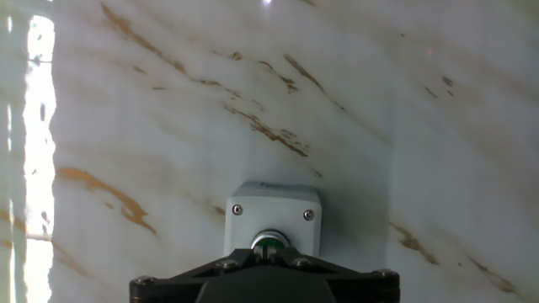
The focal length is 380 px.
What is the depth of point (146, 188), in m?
0.345
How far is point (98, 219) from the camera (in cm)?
35.0
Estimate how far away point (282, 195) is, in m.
0.277
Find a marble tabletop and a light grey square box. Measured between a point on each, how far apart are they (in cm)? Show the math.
Marble tabletop: pixel (152, 109), depth: about 34.1 cm
Light grey square box: pixel (271, 206), depth: about 27.0 cm
Difference in the image plane: about 13.1 cm
Depth difference = 34.1 - 27.0 = 7.1 cm
Distance = sqrt(difference in the image plane^2 + depth difference^2) = sqrt(13.1^2 + 7.1^2) = 14.9 cm
